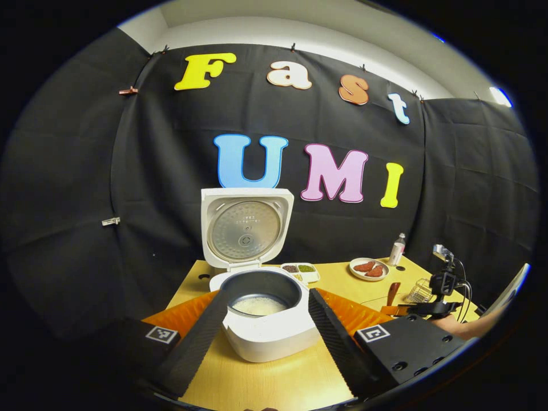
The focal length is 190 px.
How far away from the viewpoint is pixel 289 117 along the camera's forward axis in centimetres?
76.6

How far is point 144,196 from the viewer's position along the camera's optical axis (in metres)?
0.69

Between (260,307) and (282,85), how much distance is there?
1042 mm

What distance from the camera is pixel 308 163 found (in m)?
0.83

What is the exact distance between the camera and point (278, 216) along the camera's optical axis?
48.5cm

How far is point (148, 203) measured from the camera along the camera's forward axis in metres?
0.70

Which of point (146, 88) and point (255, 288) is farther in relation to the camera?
point (146, 88)

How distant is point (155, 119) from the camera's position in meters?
0.62

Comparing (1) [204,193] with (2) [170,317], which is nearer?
(2) [170,317]

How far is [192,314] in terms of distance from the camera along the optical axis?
9.1 centimetres

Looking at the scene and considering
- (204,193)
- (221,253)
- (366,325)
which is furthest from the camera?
(221,253)

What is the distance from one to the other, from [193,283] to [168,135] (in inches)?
28.80

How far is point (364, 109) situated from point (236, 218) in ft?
3.14

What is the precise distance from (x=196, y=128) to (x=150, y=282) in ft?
3.03

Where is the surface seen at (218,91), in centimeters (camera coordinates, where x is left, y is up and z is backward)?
(24.7, 61.2, -66.9)

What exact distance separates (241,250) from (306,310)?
0.845 feet

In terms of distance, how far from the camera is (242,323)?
0.25 meters

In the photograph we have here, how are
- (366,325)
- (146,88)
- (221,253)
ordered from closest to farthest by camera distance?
(366,325) → (221,253) → (146,88)

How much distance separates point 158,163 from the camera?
2.227 ft

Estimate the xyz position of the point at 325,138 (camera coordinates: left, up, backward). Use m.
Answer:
(-0.252, 0.367, -0.814)

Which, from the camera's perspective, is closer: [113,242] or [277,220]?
[277,220]

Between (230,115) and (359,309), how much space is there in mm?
860

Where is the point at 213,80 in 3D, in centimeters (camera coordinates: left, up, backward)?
(27.8, 68.8, -64.5)
